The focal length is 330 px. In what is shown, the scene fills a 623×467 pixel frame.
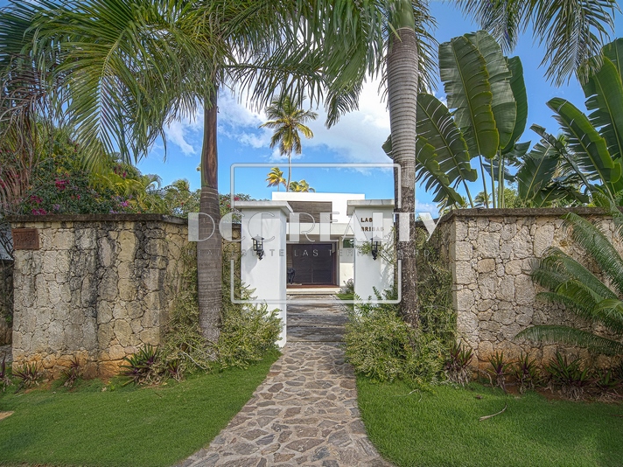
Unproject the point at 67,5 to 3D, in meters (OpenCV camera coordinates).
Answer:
(-3.24, -3.03, 4.43)

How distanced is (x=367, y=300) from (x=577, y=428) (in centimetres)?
360

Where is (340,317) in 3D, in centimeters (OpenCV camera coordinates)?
(92, 265, 1031)

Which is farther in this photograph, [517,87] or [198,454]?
[517,87]

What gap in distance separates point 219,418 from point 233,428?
0.28 metres

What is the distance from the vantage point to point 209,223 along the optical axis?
5919 millimetres

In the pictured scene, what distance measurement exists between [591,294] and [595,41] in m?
4.17

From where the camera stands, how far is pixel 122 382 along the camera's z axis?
214 inches

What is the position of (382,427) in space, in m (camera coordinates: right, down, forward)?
(0.84, 2.29, 3.88)

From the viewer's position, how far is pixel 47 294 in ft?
19.2

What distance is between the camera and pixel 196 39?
16.3ft

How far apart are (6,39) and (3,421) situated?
561 centimetres

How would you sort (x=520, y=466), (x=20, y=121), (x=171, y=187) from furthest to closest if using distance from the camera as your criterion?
(x=171, y=187)
(x=20, y=121)
(x=520, y=466)

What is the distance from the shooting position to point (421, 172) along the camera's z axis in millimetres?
7557

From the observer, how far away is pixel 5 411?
4781 mm

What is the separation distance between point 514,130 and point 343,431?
6666 mm

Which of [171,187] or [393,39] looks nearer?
[393,39]

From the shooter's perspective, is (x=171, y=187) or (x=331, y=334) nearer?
(x=331, y=334)

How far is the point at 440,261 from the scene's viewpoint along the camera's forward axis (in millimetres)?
5957

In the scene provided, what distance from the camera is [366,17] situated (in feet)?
14.4

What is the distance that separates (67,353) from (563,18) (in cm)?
1003

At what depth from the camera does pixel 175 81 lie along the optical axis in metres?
4.98

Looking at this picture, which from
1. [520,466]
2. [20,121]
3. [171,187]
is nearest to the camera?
[520,466]
